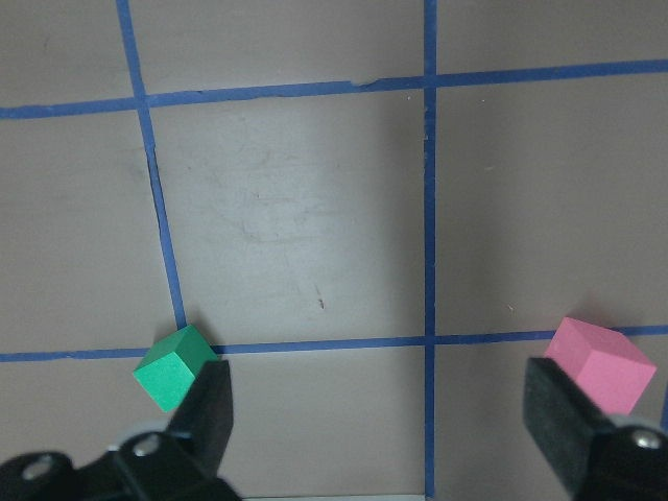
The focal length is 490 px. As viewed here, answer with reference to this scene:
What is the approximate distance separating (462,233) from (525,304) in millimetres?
95

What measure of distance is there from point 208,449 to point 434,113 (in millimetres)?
348

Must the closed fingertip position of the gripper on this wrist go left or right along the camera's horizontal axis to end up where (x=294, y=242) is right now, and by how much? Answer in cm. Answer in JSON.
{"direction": "left", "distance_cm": 5.5}

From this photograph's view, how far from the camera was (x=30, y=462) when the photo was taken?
92mm

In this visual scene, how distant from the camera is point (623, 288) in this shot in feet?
1.488

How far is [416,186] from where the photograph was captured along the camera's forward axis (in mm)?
429

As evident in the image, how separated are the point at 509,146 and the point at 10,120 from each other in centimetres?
42.9

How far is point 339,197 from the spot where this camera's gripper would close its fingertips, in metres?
0.288

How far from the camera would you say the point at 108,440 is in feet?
1.746

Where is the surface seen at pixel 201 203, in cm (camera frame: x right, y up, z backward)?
(-12.6, 4.1, -44.0)

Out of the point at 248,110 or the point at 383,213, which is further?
the point at 383,213

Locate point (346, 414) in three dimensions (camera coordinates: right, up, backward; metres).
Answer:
(0.004, -0.174, -0.511)

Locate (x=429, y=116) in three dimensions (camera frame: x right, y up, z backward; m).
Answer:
(0.073, 0.111, -0.409)

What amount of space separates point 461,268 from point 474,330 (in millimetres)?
66

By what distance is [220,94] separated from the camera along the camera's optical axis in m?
0.408

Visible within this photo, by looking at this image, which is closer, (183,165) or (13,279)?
(183,165)

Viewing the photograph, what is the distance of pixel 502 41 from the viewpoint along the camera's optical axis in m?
0.387

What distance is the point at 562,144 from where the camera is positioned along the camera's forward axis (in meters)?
0.412

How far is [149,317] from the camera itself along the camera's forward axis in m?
0.480

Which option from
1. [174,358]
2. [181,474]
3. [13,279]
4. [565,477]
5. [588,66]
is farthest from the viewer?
[13,279]

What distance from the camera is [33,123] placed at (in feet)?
1.380

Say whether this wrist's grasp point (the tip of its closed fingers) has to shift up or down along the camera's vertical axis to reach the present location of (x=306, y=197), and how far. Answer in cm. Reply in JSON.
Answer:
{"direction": "up", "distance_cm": 8.4}

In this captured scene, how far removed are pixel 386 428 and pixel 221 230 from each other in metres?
0.268

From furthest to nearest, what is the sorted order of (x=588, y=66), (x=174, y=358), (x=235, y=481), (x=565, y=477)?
(x=235, y=481) → (x=174, y=358) → (x=588, y=66) → (x=565, y=477)

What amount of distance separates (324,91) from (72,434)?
0.453 metres

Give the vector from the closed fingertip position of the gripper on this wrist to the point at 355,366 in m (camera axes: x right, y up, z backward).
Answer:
(0.001, -0.080, -0.332)
